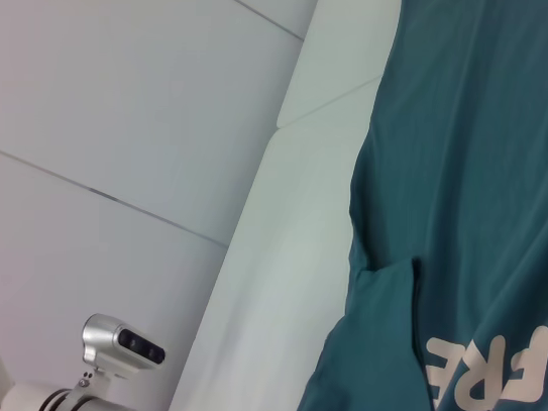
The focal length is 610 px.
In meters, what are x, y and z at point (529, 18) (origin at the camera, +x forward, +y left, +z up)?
(0.517, -0.218, 0.160)

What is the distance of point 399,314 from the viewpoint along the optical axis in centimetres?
47.9

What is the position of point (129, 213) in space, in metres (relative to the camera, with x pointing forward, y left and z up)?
(1.014, 0.236, -0.013)

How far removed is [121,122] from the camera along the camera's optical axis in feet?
3.316

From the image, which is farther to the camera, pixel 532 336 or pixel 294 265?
pixel 294 265

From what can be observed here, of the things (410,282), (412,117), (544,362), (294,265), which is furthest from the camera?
(294,265)

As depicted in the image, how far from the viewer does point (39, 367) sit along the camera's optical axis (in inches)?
37.83

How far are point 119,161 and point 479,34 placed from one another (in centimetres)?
63.3

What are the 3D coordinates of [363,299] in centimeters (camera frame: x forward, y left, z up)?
(54.2, -8.0, -8.4)

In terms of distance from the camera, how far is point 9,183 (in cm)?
95.2

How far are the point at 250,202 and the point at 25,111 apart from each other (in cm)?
37.2

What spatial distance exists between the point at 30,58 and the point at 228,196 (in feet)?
1.242

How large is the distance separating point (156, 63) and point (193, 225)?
28.0 centimetres

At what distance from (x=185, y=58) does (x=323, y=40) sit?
0.239 meters

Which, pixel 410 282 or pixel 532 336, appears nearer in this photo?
pixel 532 336

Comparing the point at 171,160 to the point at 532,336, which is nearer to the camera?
the point at 532,336

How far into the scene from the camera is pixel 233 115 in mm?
1080

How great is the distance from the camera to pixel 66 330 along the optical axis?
3.201ft

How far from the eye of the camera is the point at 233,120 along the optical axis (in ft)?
3.542

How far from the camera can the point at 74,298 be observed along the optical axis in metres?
0.981

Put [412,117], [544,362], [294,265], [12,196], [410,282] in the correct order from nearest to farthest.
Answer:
[544,362]
[410,282]
[412,117]
[294,265]
[12,196]

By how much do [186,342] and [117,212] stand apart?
24.5 centimetres

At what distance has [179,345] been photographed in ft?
3.393
